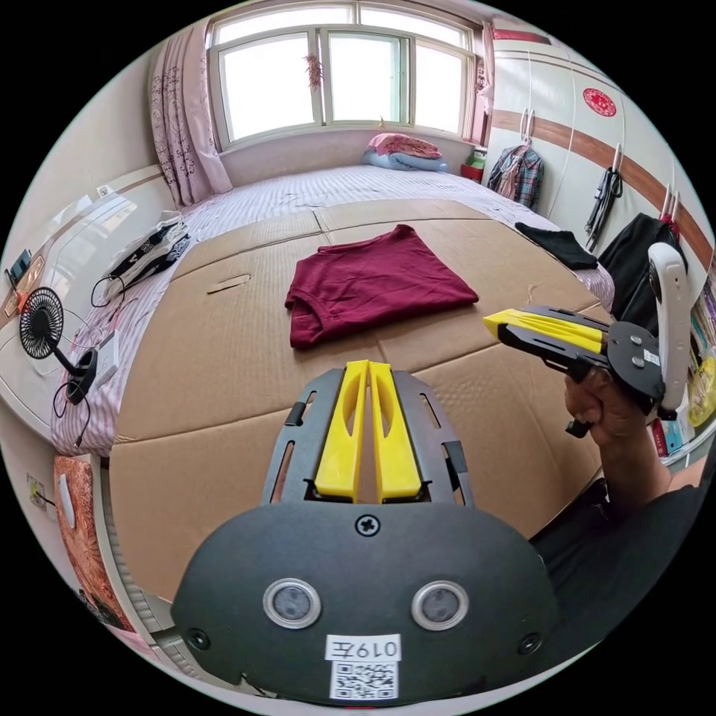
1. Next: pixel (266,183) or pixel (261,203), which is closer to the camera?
Pixel (261,203).
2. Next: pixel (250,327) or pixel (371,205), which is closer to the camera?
Pixel (250,327).
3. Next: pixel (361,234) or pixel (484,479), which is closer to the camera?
Pixel (484,479).
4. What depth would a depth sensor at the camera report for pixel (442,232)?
23.0 inches.
